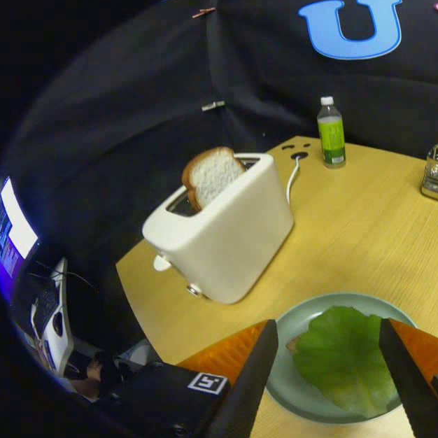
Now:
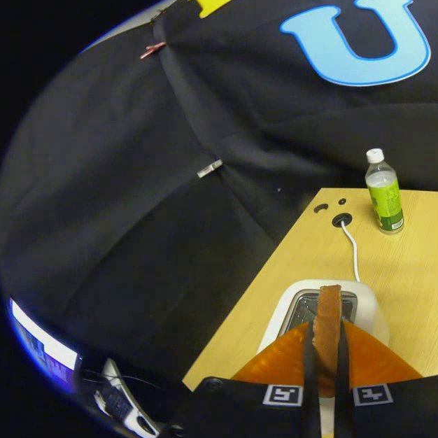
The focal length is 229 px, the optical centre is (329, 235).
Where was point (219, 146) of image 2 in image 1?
[226, 91]
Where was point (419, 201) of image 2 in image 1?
[367, 154]
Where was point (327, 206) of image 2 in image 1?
[293, 147]
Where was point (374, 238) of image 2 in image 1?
[316, 168]
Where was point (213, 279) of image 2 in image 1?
hidden
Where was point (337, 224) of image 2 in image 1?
[293, 157]
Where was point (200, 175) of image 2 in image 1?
[203, 109]
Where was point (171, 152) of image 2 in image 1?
[186, 89]
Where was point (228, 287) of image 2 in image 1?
hidden
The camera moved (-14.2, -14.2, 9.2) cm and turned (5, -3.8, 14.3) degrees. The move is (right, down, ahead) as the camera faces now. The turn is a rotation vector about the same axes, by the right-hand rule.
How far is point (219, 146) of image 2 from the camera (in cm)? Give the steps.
Match in image 1: (226, 91)
Lens distortion: too large to triangulate
Depth by eye ≈ 73.9 cm
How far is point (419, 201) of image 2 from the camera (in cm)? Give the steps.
Match in image 1: (367, 154)
Lens distortion: too large to triangulate
Depth by eye ≈ 54.9 cm
